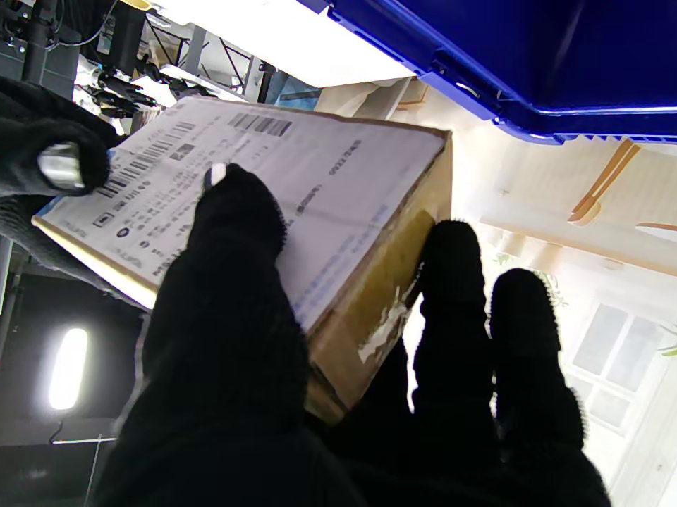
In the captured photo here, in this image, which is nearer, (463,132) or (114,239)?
(114,239)

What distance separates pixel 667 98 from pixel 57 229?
29.4 cm

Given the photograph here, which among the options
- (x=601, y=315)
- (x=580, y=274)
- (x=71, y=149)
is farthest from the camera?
(x=580, y=274)

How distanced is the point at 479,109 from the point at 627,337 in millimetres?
407

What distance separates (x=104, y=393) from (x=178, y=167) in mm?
3982

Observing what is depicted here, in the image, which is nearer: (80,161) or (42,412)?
(80,161)

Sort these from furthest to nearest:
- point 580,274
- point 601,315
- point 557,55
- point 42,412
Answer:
point 42,412, point 580,274, point 601,315, point 557,55

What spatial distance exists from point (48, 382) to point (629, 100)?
4.08 meters

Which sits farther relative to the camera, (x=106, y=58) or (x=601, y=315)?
(x=106, y=58)

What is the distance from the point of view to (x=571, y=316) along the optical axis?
1.721 feet

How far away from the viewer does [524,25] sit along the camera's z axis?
9.74 inches

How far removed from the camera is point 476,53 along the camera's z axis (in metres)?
0.24

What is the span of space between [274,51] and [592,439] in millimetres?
851

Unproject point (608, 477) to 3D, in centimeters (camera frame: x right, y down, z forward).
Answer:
(32.8, 27.1, 42.9)

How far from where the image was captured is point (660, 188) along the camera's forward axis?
1.689 ft

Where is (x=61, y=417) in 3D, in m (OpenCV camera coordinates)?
(-2.148, 1.277, 3.084)

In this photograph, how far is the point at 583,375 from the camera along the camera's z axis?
0.49m

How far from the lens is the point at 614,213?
1.777 ft

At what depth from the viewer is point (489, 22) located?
0.23m

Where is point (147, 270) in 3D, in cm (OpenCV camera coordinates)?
(-5.3, 0.5, 11.1)

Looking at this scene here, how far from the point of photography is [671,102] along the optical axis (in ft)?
0.66

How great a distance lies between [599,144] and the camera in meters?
0.58

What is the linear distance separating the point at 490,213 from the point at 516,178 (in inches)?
2.90
